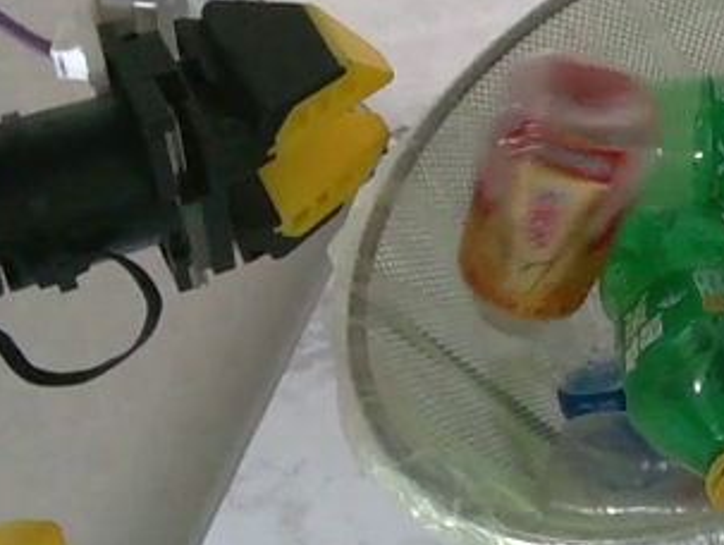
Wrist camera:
Distance of the surface at (627,450) from the lens? Reply in plain English.
In this image, the depth of the surface at (627,450) is roughly 378 millimetres.
Distance of the surface at (158,357) from the lens? Reply in plain English.
In this image, the depth of the surface at (158,357) is roughly 874 millimetres.
Distance of the surface at (125,347) from the lens? Reply in plain English.
In this image, the depth of the surface at (125,347) is roughly 851 millimetres.
Distance of the surface at (158,467) from the lens? Reply in plain English.
In this image, the depth of the surface at (158,467) is roughly 870 millimetres.
Distance of the surface at (13,304) from the lens? Reply in plain English.
In this image, the depth of the surface at (13,304) is roughly 784 millimetres.
Distance of the surface at (483,242) from the lens? Reply in plain English.
In this image, the depth of the surface at (483,242) is roughly 360 millimetres.
From this vantage point, how far off is the surface at (362,386)? Reply in plain English.
The distance between the lens and the surface at (362,386) is 351 millimetres.
How distant is the surface at (158,357) from the surface at (627,450)? Reply in plain English.
The 3D distance between the surface at (627,450) and the surface at (158,357) comes to 572 millimetres.
